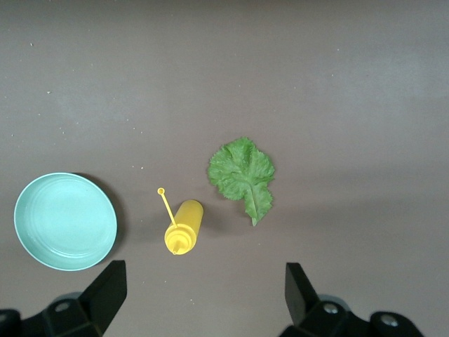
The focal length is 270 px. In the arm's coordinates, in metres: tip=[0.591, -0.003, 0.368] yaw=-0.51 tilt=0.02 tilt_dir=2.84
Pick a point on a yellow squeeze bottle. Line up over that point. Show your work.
Yellow squeeze bottle: pixel (181, 234)
Spot straight below the gripper: (221, 178)
Error right in the image ~ -0.057 m
Error up in the image ~ -0.060 m
Image right, in the arm's axes = (cos(yaw), sin(yaw)) = (cos(-0.51), sin(-0.51)) = (0.873, -0.488)
Image up, in the arm's axes = (-sin(yaw), cos(yaw)) = (0.488, 0.873)
Move = error right * image right + error up * image up = -0.057 * (0.873, -0.488) + (-0.060) * (0.488, 0.873) = (-0.079, -0.025) m
Goal = tip + move = (0.591, -0.003) + (-0.079, -0.025) = (0.512, -0.028) m
Distance to move = sqrt((-0.079)**2 + (-0.025)**2) = 0.083 m
Lined up before the move (within 0.02 m)? 0.083 >= 0.02, so no
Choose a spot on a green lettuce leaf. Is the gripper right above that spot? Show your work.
Green lettuce leaf: pixel (240, 170)
Spot straight below the gripper: (221, 178)
Error right in the image ~ 0.037 m
Error up in the image ~ 0.016 m
Image right, in the arm's axes = (cos(yaw), sin(yaw)) = (cos(-0.51), sin(-0.51)) = (0.873, -0.488)
Image up, in the arm's axes = (-sin(yaw), cos(yaw)) = (0.488, 0.873)
Move = error right * image right + error up * image up = 0.037 * (0.873, -0.488) + 0.016 * (0.488, 0.873) = (0.040, -0.004) m
Goal = tip + move = (0.591, -0.003) + (0.040, -0.004) = (0.631, -0.007) m
Distance to move = sqrt(0.040**2 + (-0.004)**2) = 0.040 m
Lined up (within 0.02 m)? 0.040 >= 0.02, so no
